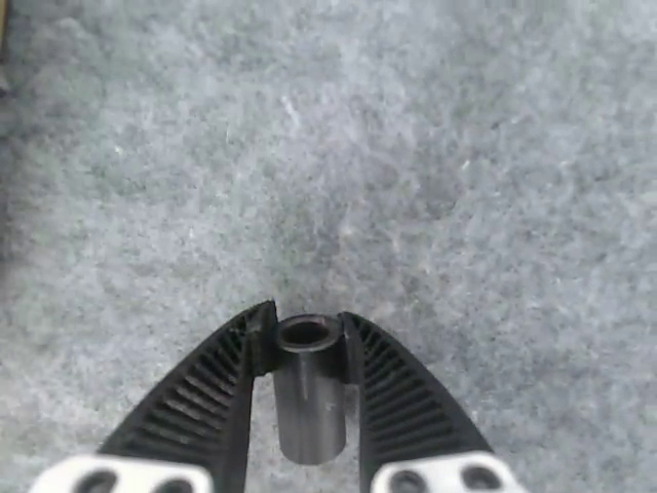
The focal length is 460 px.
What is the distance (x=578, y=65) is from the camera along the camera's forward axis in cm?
12.1

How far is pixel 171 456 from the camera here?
79 millimetres

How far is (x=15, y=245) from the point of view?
0.127 meters

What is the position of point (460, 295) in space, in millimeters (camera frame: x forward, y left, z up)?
(128, -34, -13)

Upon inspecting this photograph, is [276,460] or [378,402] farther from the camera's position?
[276,460]

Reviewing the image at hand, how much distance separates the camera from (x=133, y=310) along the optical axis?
0.129m

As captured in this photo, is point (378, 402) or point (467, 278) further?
point (467, 278)

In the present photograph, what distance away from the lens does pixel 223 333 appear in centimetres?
10.9

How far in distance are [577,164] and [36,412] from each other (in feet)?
0.541

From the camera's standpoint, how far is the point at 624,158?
0.124 metres

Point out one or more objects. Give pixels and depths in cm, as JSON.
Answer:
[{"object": "black sleeve", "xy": [310, 406], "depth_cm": 11.3}]

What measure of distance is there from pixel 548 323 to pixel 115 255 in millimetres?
121

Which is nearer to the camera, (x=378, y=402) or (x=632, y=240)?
(x=378, y=402)

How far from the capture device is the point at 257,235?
0.415 ft

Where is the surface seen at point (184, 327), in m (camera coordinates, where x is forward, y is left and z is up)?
(0.129, 0.043, -0.022)

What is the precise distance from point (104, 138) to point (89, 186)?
14mm

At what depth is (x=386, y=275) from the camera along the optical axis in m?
0.127

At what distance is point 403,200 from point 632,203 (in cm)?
6.2
